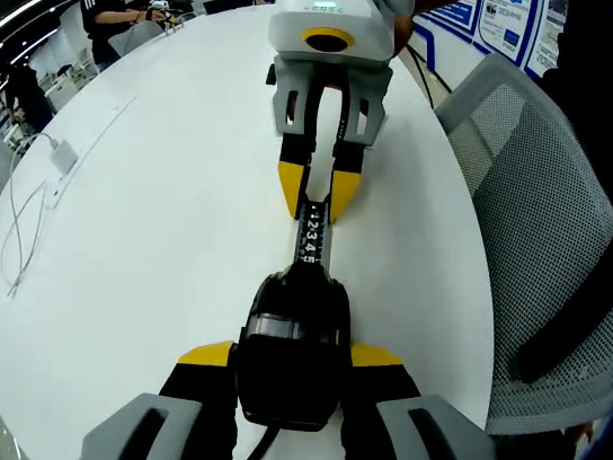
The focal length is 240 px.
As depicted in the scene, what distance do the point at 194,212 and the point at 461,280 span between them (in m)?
0.255

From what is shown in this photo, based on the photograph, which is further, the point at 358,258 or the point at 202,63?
the point at 202,63

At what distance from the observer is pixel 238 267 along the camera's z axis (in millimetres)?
181

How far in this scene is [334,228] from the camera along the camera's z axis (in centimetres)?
20.2

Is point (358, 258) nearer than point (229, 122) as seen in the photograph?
Yes

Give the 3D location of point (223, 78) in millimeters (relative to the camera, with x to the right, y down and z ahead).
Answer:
(-148, -277, 352)

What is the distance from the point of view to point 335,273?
18.3cm

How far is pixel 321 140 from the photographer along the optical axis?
0.257 metres

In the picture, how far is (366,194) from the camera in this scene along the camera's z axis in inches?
8.73

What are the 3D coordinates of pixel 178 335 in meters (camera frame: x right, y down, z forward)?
(-0.097, 0.080, 0.151)

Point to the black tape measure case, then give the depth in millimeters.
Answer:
(291, 350), 76 millimeters

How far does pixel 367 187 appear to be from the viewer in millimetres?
226

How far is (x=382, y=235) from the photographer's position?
0.201 metres

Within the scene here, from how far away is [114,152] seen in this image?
25.9 cm

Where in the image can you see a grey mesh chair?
(552, 244)

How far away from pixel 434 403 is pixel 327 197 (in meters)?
0.171

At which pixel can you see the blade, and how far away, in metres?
(314, 237), 0.186 metres

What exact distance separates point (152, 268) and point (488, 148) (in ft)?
1.344

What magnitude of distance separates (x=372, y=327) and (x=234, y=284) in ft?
0.359
